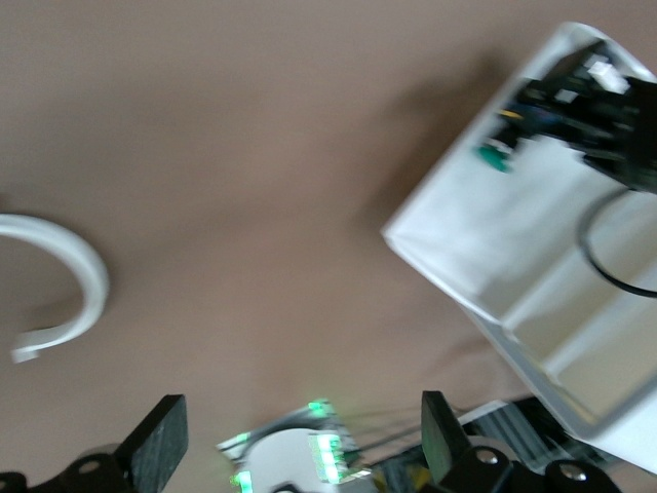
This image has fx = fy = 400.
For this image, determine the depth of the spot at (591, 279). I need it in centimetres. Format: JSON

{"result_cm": 38.8}

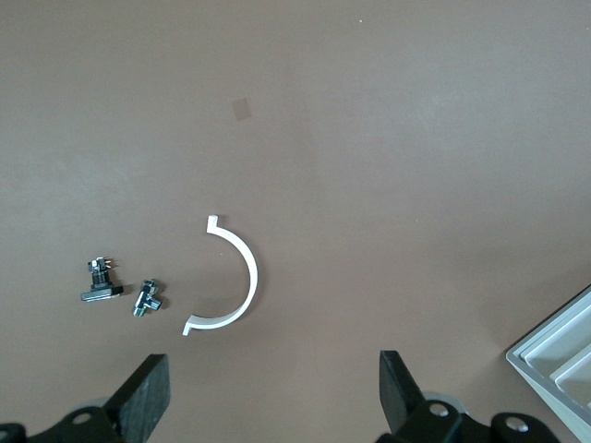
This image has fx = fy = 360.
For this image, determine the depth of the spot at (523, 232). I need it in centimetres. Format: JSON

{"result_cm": 54.3}

